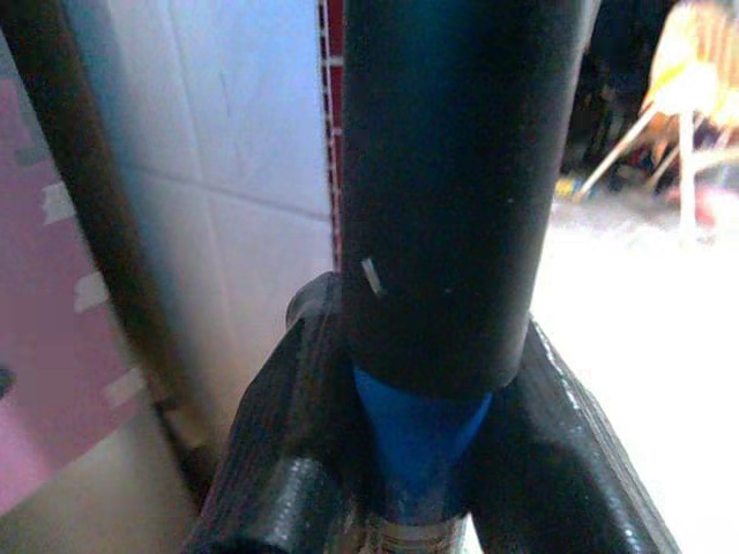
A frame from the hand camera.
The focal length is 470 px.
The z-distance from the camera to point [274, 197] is 16 in.
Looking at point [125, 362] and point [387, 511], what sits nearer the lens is point [387, 511].
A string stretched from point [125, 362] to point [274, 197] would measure 13 in.
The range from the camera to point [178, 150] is 18 in.
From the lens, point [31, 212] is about 17 in away.
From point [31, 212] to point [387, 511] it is 20 in.
